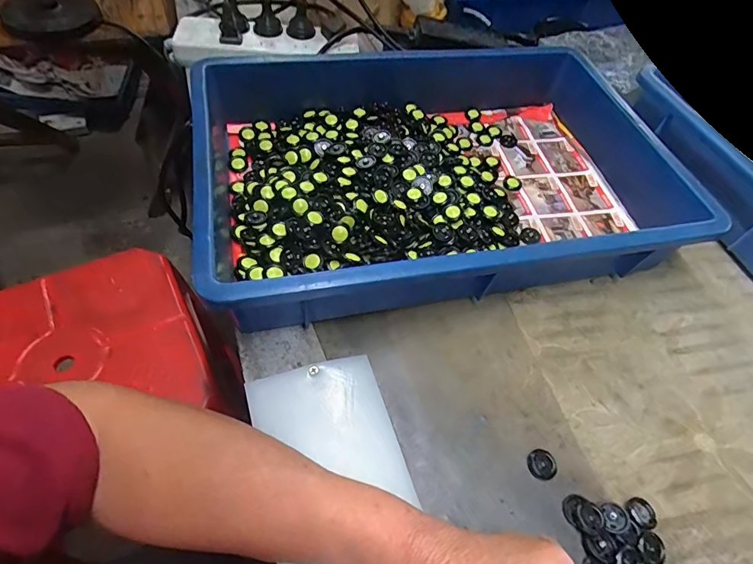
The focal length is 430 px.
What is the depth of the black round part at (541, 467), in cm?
30.7
